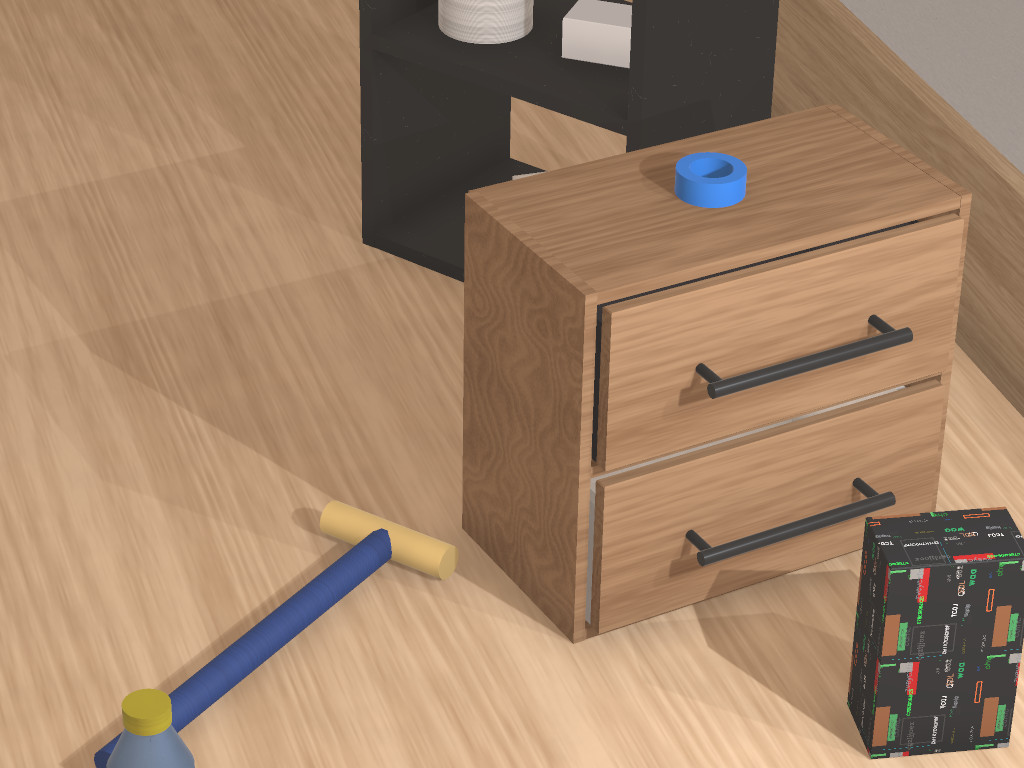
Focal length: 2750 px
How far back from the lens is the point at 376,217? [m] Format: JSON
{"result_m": 2.50}
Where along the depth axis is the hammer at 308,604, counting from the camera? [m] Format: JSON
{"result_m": 2.00}
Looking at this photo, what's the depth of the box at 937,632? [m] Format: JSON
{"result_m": 1.84}
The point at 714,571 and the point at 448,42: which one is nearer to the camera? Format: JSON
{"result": "point at 714,571"}
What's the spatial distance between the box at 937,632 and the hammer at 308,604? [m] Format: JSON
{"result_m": 0.46}
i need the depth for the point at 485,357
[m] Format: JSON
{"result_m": 2.01}
